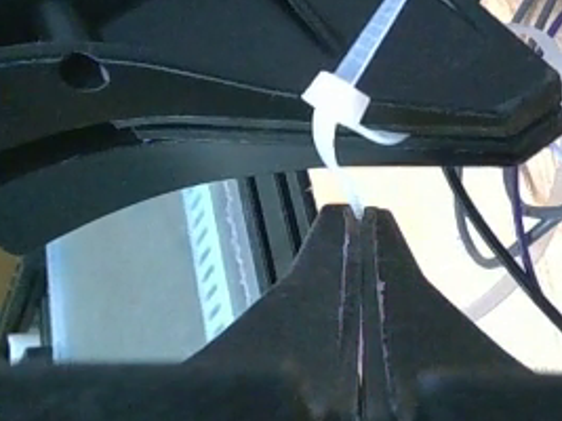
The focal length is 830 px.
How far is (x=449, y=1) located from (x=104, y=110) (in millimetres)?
66

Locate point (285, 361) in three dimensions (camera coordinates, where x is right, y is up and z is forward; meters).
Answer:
(0.001, -0.014, 0.080)

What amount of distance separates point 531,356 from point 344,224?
12.7 cm

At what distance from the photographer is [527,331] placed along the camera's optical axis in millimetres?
237

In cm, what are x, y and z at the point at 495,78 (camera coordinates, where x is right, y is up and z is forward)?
(3.4, 2.1, 12.9)

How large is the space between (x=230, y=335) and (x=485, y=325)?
0.589ft

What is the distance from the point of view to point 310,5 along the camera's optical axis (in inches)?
5.85

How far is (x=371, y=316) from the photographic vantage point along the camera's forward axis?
9.3cm

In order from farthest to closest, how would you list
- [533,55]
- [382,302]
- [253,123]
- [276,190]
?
[276,190] → [253,123] → [533,55] → [382,302]

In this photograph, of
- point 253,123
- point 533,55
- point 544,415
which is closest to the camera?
point 544,415

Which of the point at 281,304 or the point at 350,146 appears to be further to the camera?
the point at 350,146

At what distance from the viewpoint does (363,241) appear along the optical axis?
12.3 centimetres

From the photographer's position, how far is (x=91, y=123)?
6.25 inches

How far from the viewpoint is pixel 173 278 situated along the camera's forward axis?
20.47 inches

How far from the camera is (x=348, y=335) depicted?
0.293 ft

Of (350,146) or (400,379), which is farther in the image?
(350,146)

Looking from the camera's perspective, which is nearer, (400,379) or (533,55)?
(400,379)

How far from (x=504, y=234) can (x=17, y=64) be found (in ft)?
0.50

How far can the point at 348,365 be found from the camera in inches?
3.21

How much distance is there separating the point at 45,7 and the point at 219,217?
0.971 feet

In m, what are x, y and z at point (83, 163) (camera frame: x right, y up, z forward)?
(-0.038, 0.010, 0.168)

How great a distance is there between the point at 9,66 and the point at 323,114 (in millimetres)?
56

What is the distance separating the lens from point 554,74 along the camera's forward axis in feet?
0.41
